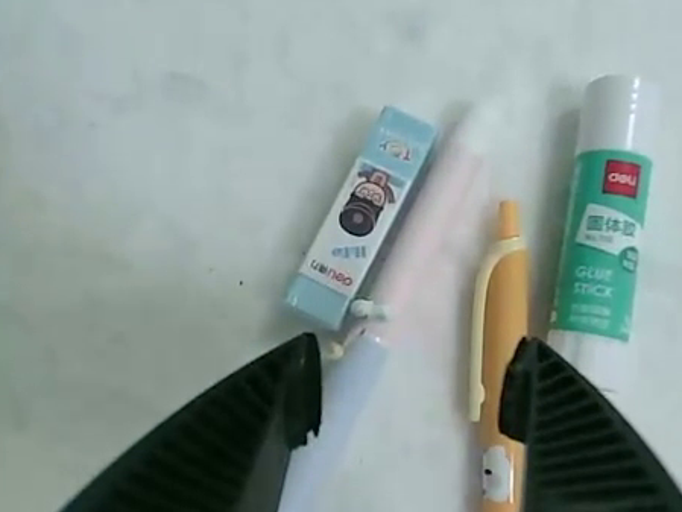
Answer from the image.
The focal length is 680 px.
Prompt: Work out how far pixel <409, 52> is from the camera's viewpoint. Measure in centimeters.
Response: 19.7 centimeters

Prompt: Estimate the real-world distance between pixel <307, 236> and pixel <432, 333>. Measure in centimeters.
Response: 4.4 centimeters

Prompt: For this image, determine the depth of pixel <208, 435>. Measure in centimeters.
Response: 10.1 centimeters

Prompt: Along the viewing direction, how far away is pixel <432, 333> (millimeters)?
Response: 186 millimeters

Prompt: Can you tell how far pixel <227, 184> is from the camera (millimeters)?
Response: 195 millimeters

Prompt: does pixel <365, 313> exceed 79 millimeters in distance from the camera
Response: Yes

